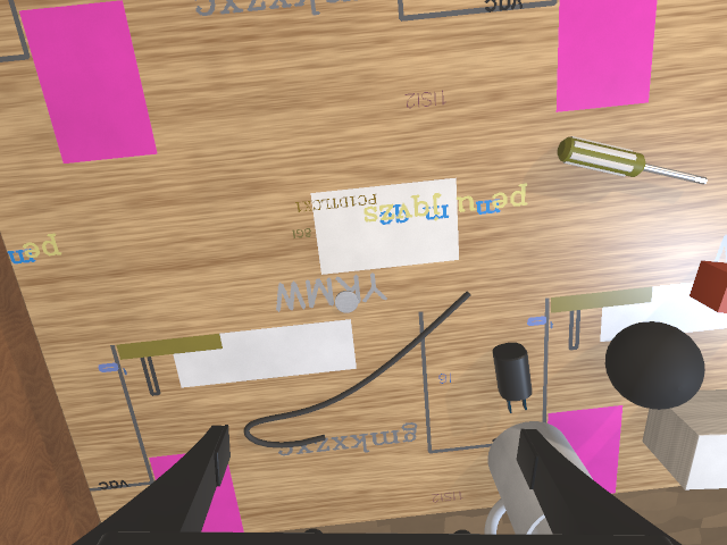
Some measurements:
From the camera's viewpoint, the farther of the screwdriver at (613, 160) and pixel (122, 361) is pixel (122, 361).
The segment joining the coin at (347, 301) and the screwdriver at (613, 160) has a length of 21.7 centimeters.
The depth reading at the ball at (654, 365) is 36.2 centimeters.
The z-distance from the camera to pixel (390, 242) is 38.5 centimeters.
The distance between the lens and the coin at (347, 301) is 39.7 centimeters.
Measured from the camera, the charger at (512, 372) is 39.5 centimeters away.
